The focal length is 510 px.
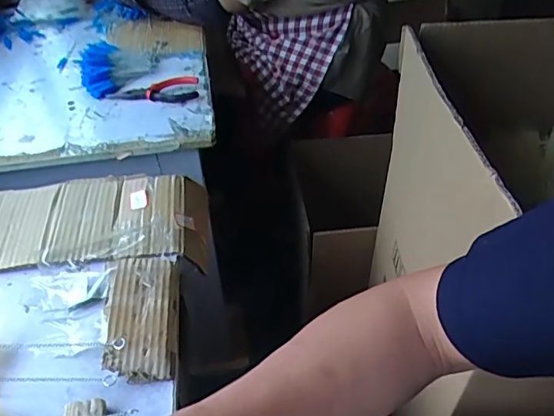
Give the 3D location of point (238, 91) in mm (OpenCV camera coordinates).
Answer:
(-87, -262, 1138)

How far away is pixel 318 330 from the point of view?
1.206 feet

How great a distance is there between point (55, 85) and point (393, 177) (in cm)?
64.8

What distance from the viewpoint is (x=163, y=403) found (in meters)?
0.50

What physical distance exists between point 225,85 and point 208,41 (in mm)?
107

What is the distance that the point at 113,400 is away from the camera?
19.41 inches

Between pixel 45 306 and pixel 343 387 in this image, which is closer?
pixel 343 387

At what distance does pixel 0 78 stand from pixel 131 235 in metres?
0.56

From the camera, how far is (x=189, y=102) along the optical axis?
876 millimetres

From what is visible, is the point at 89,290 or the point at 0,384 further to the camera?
the point at 89,290

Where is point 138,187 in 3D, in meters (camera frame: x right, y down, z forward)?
(-0.195, -0.029, 0.711)

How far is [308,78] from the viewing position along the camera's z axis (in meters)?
1.19

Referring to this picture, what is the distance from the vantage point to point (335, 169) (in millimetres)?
1292

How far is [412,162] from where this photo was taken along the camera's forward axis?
825 millimetres

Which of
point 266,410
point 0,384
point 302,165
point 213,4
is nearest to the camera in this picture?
point 266,410

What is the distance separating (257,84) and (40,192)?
601mm

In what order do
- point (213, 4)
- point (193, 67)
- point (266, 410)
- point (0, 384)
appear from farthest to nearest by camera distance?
point (213, 4)
point (193, 67)
point (0, 384)
point (266, 410)

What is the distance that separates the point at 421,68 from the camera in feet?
2.03

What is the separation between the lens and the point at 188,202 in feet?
2.28

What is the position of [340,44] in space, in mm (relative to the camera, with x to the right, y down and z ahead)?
(144, -370, 1148)

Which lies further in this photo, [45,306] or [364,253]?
[364,253]

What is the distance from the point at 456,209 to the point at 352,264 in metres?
0.24

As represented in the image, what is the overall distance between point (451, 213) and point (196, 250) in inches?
18.63
